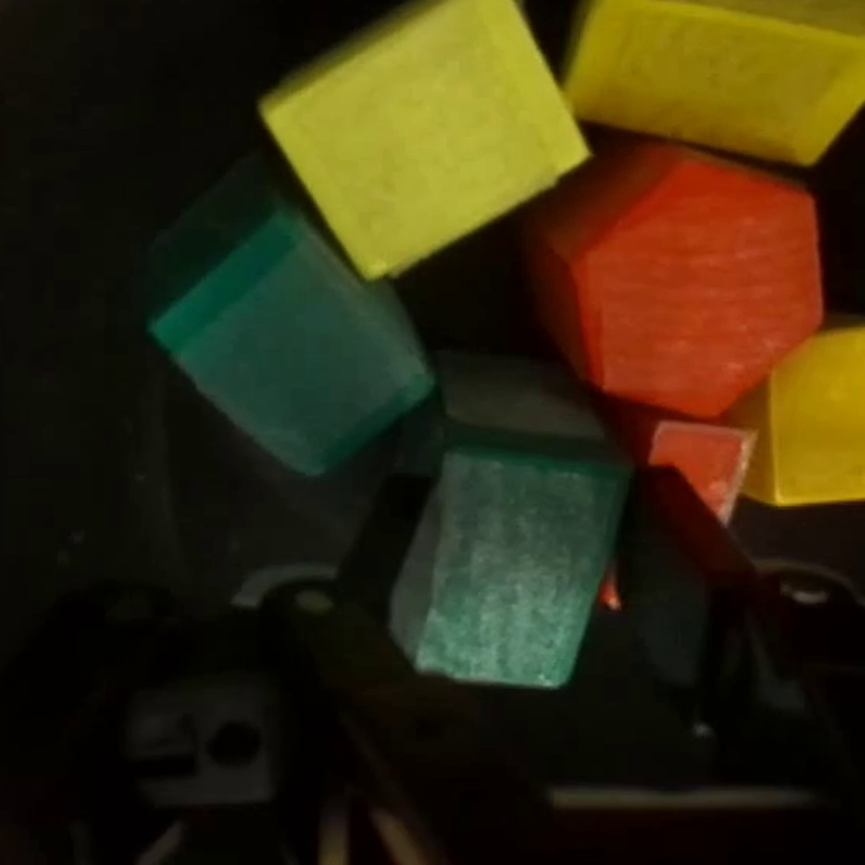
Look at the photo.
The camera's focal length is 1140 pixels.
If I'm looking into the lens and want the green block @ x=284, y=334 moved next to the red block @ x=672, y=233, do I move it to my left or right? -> left
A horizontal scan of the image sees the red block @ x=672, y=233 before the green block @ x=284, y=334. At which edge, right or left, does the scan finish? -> left
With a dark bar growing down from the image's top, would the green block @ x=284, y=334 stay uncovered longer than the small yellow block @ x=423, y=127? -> yes
